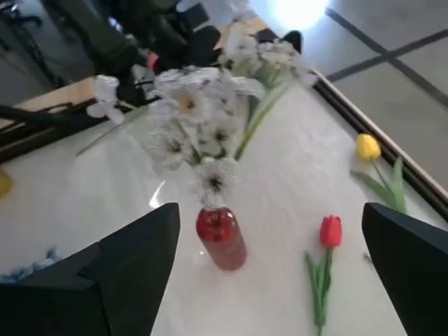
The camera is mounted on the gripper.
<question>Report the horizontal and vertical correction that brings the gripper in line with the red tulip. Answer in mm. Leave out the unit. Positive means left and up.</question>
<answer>-110, -179</answer>
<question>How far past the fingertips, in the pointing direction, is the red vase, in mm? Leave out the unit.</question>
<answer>221</answer>
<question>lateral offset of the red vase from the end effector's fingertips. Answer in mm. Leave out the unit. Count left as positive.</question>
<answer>49</answer>
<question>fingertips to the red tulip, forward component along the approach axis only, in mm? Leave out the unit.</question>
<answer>299</answer>
